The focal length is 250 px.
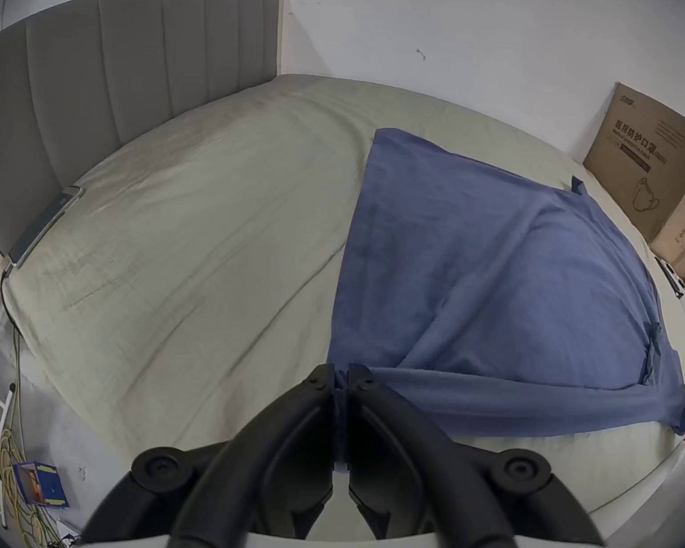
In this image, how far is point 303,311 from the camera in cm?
18.4

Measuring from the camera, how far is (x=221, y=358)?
154 millimetres

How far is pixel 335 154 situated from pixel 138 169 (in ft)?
1.03

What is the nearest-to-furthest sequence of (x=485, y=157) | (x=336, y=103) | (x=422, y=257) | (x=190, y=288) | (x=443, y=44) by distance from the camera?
(x=190, y=288)
(x=422, y=257)
(x=485, y=157)
(x=336, y=103)
(x=443, y=44)

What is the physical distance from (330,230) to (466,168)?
0.28 meters

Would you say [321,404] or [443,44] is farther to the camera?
[443,44]

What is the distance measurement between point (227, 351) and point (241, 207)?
0.509 feet

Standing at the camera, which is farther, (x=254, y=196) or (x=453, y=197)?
(x=453, y=197)

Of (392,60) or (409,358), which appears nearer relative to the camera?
(409,358)

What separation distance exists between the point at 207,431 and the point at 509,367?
0.21m

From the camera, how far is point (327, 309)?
187 millimetres

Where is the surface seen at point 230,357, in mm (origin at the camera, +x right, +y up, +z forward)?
(-75, -57, 155)

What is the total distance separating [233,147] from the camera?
1.101ft

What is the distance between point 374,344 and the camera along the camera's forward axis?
169mm

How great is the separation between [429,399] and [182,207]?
11.55 inches

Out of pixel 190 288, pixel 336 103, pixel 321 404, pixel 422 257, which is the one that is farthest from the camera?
pixel 336 103

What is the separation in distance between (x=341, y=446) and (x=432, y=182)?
32.2 centimetres

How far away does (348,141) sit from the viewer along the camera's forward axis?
0.38 meters

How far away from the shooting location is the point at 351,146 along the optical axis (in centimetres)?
36.3

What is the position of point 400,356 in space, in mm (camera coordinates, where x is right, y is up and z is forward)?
(39, -56, 162)

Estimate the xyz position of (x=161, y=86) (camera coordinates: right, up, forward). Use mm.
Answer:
(-413, 414, 365)

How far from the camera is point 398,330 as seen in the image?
0.17m

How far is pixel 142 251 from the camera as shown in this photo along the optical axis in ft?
0.65
